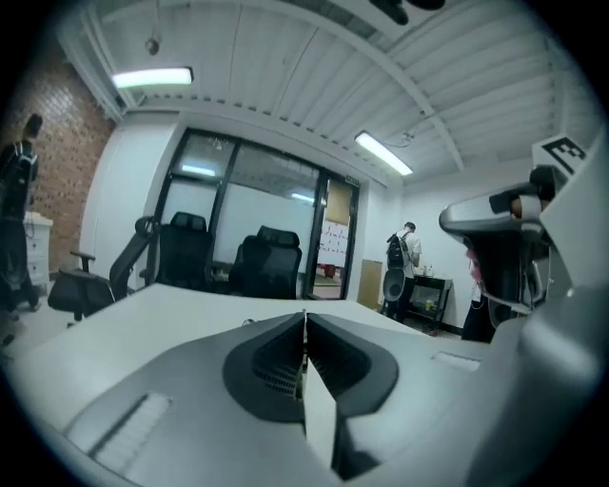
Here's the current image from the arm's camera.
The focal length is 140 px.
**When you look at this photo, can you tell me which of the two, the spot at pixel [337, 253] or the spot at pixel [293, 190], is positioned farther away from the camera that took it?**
The spot at pixel [337, 253].

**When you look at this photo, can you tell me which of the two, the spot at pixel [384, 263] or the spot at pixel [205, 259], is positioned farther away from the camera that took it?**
The spot at pixel [384, 263].

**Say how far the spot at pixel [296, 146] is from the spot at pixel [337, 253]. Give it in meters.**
Approx. 2.16 m.

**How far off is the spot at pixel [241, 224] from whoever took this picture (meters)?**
Approx. 2.12 m.

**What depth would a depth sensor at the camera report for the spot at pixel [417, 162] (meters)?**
Approx. 2.12 m.

